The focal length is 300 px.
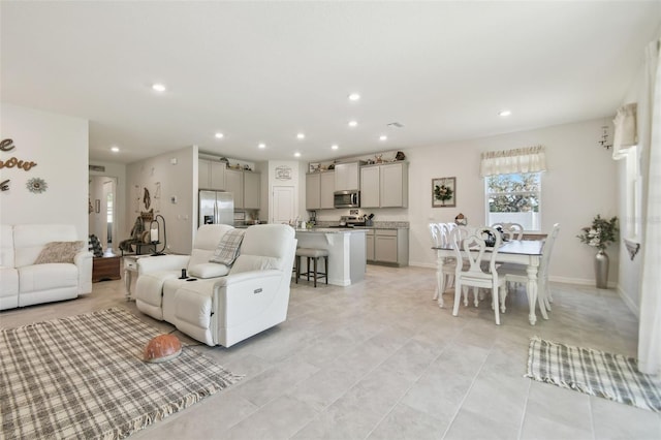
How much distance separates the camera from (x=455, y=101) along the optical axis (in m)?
4.05

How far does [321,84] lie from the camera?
3506 mm

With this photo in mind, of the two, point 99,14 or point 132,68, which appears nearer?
point 99,14

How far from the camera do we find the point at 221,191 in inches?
283

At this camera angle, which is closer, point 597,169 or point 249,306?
point 249,306

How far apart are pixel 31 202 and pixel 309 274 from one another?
4245 mm

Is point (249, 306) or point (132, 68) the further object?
point (132, 68)

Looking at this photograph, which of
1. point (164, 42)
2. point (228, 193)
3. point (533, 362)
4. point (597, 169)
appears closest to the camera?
point (533, 362)

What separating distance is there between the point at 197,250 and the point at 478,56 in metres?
3.83

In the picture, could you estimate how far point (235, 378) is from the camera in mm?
2023

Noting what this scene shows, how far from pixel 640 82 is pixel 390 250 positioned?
15.0 feet

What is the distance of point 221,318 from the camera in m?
2.41

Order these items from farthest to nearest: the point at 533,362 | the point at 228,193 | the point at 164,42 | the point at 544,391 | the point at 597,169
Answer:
the point at 228,193 → the point at 597,169 → the point at 164,42 → the point at 533,362 → the point at 544,391

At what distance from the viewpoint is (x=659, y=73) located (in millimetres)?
2014

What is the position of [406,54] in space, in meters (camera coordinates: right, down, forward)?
(0.74, -1.61, 2.86)

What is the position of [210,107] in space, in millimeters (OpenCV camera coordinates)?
(-1755, -1634, 4305)

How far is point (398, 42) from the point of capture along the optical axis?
8.77 ft

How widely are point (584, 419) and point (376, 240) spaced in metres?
5.35

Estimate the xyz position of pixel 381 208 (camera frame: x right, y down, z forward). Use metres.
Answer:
(1.24, -0.29, 7.18)

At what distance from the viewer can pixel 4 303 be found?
3.42 m

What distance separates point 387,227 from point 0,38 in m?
6.21

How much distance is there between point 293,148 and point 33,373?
225 inches

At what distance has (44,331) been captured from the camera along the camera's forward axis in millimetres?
2875
